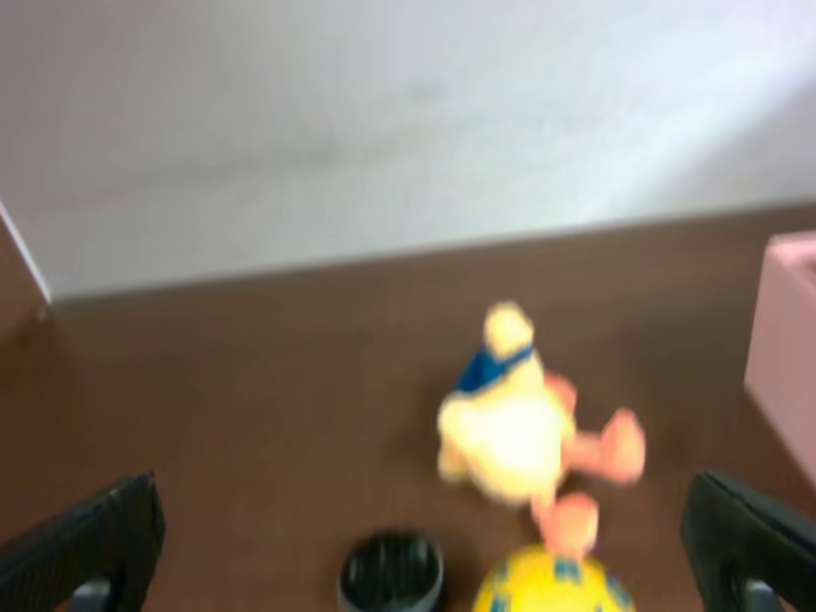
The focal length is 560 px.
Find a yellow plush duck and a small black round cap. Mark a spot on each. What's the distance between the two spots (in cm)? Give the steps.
Yellow plush duck: at (513, 444), depth: about 29.2 cm
Small black round cap: at (392, 571), depth: about 26.7 cm
Gap across the image: about 8.4 cm
Depth gap = 29.2 - 26.7 = 2.5 cm
Total distance = sqrt(gap across the image^2 + depth gap^2) = sqrt(8.4^2 + 2.5^2) = 8.8 cm
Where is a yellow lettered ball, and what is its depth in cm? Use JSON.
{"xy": [539, 583], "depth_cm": 22.2}
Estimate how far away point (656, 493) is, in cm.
30.7
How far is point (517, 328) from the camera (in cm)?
33.0
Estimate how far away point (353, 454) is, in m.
0.374
